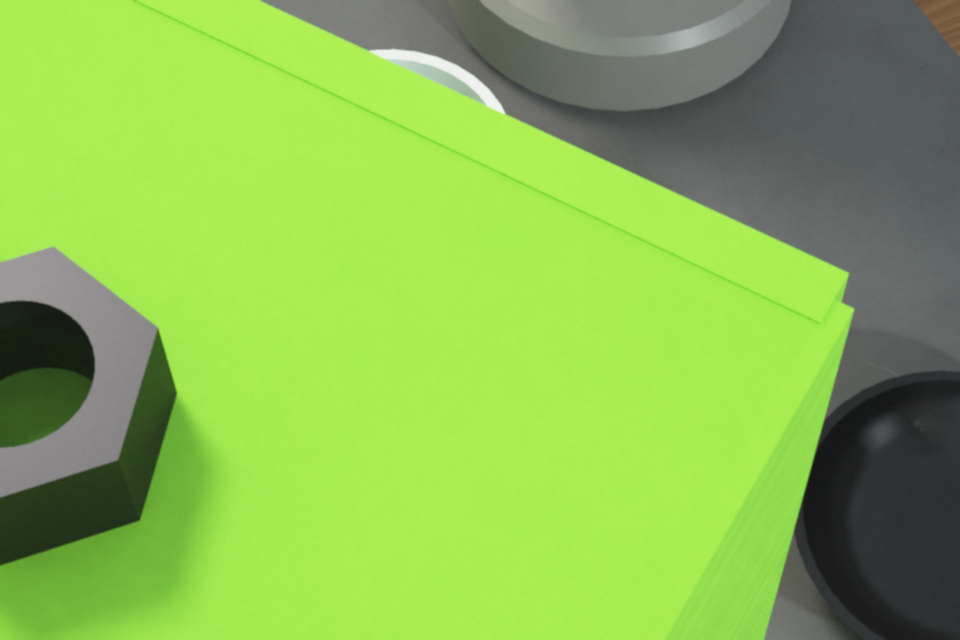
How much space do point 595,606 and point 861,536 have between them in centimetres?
27.7

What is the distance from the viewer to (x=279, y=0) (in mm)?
670

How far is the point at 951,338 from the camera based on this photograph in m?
0.60

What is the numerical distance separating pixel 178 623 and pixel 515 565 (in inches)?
1.97

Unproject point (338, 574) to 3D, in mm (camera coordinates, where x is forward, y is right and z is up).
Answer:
(305, -21, -38)

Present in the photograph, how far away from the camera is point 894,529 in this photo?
56.6cm

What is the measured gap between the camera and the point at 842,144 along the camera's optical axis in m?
0.64

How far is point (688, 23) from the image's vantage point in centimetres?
61.8

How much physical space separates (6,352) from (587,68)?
334 millimetres

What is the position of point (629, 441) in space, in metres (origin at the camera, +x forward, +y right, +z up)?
(0.316, 0.023, -0.019)

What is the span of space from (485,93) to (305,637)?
0.25 metres

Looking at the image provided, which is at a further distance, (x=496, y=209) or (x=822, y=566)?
(x=822, y=566)

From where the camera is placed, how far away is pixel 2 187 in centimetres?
34.2

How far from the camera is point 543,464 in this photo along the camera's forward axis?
1.031 ft

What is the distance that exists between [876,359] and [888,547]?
6.2 cm

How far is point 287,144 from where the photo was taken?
34.6 cm

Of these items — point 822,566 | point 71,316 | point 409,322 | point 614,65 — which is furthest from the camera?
point 614,65

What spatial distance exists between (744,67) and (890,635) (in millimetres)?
193

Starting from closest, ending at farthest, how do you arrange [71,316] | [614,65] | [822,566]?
1. [71,316]
2. [822,566]
3. [614,65]

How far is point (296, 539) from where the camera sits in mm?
308

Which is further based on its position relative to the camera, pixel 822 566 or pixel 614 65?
pixel 614 65

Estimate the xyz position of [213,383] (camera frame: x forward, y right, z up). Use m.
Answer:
(0.322, -0.042, -0.010)
